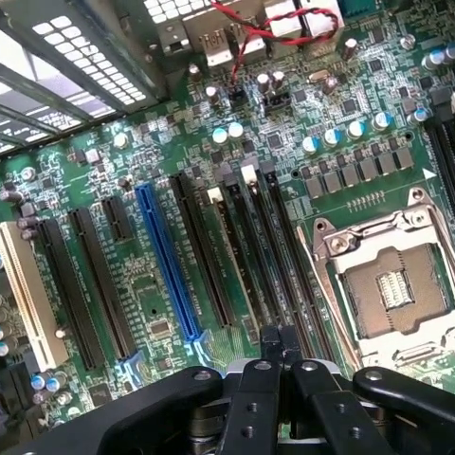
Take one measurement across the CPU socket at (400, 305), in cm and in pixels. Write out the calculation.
Physical size ≈ 8.3 cm
Endpoints: (373, 219), (418, 359)
Apparent size = √((418 − 373)² + (359 − 219)²) = 147 px
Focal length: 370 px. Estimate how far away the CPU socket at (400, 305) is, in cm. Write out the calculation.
Depth = focal length × physical size / apparent size = 370 × 8.3 / 147 = 20.9 cm
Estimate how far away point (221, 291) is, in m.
0.20
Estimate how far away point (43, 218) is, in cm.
21.7
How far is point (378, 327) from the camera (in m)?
0.21
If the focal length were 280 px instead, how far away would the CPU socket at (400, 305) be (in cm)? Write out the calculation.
Depth = focal length × physical size / apparent size = 280 × 8.3 / 147 = 15.8 cm
